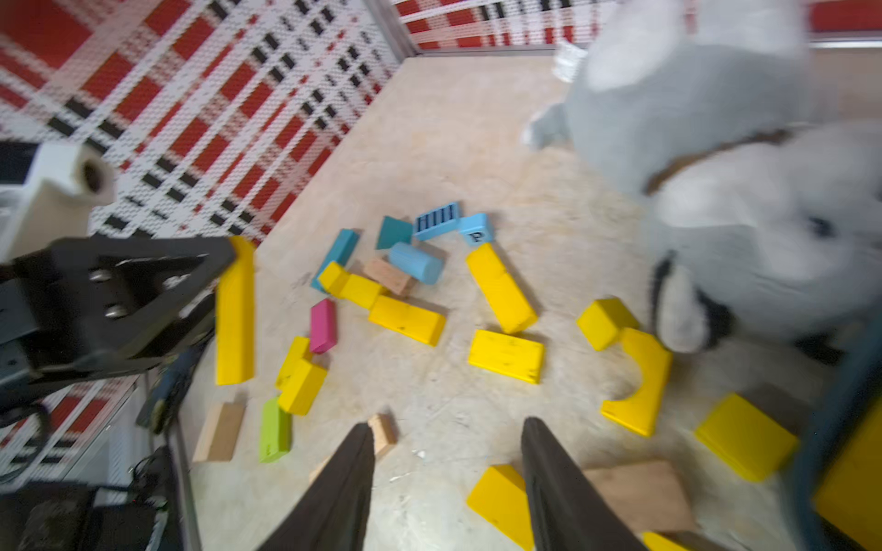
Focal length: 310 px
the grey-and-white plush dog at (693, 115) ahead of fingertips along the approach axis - 14.6 cm.
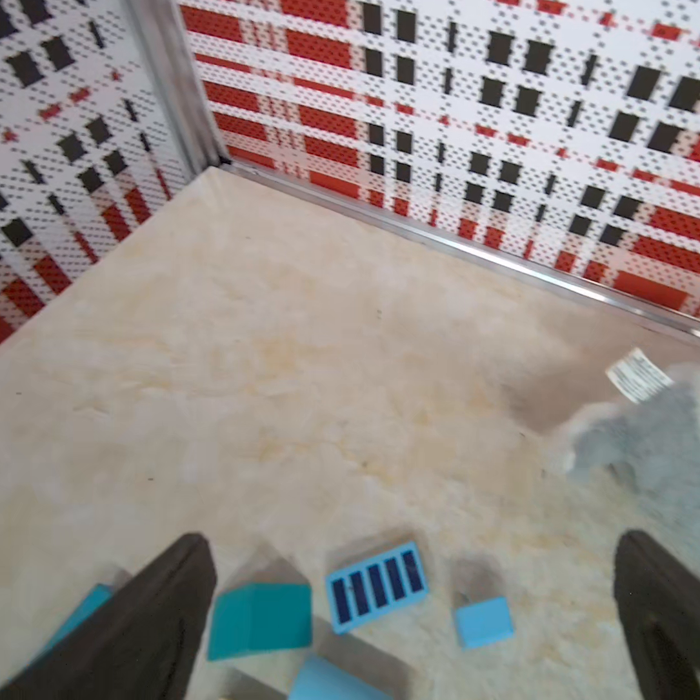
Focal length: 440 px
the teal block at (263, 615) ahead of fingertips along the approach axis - 7.9 cm.
